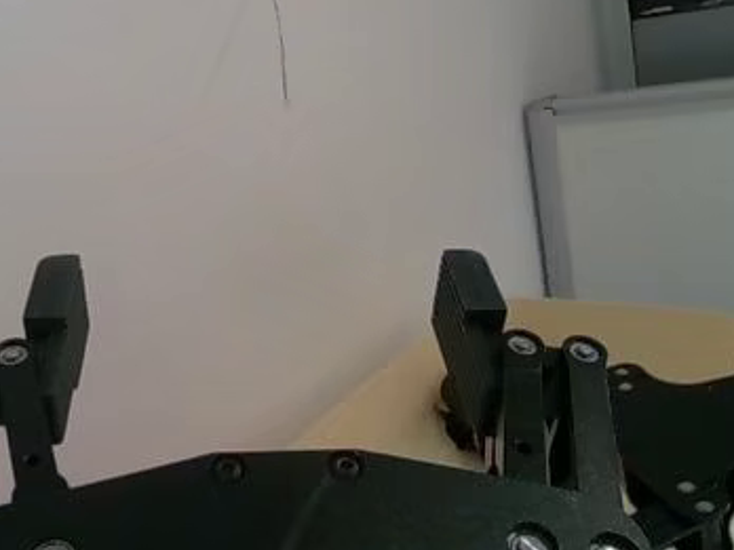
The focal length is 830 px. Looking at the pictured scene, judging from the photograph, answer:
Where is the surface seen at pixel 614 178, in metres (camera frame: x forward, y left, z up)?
(1.079, -0.306, 0.123)

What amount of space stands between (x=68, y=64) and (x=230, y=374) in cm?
27.6

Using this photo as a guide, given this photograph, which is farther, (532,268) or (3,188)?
(532,268)

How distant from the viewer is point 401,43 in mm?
864

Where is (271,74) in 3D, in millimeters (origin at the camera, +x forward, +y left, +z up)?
(680, 80, 167)

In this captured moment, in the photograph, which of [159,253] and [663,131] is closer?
[159,253]

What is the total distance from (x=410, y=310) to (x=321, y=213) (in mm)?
203

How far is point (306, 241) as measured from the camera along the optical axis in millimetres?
738

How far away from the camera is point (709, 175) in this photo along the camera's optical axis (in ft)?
3.35

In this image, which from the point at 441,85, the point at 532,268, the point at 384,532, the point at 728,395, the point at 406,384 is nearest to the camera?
the point at 384,532

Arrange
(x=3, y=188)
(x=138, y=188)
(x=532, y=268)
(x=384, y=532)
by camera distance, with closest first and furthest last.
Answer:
(x=384, y=532), (x=3, y=188), (x=138, y=188), (x=532, y=268)

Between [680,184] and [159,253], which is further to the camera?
[680,184]

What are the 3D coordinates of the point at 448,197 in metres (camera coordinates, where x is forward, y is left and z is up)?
(0.975, -0.091, 0.091)

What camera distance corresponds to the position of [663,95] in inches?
40.25

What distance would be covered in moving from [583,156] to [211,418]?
25.67 inches

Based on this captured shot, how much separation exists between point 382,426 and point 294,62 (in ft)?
1.07

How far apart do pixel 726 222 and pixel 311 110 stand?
1.833 ft

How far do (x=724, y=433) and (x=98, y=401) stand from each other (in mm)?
366

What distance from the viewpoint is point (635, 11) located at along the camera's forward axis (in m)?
1.33

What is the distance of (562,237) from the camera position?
3.748 feet

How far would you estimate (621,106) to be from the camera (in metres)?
1.05

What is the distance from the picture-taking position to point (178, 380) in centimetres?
60.5

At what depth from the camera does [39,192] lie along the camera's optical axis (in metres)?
0.49
